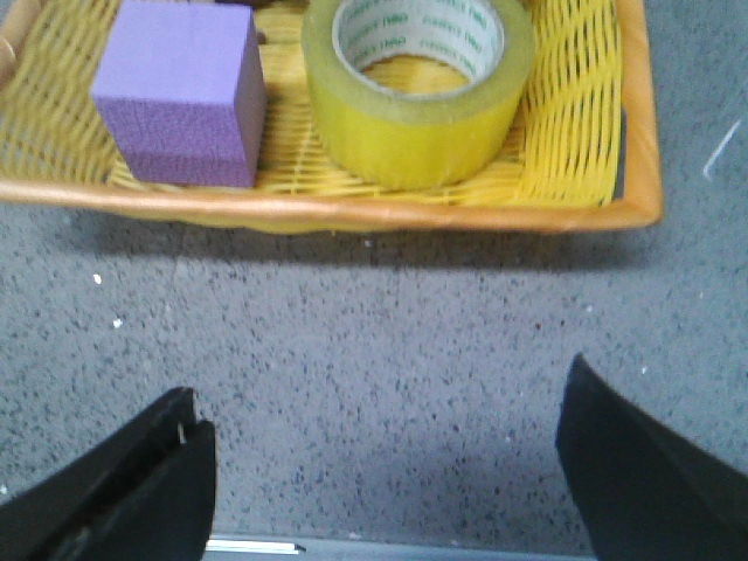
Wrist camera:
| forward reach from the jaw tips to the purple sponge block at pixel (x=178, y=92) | 6 in |
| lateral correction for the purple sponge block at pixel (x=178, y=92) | Left |
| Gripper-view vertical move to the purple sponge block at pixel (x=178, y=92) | Up |
